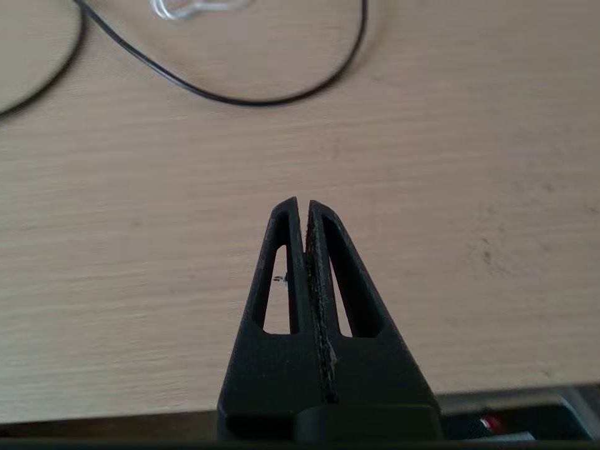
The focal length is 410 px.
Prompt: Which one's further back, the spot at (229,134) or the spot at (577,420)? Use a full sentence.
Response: Of the spot at (229,134) and the spot at (577,420), the one sitting further away is the spot at (229,134).

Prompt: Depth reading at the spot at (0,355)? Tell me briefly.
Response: The depth of the spot at (0,355) is 248 millimetres.

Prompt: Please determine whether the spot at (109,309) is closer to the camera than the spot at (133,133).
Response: Yes.

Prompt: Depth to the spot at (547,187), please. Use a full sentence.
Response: Seen from the camera, the spot at (547,187) lies at a depth of 287 millimetres.

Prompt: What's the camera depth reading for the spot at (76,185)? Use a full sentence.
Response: The distance between the camera and the spot at (76,185) comes out to 294 millimetres.

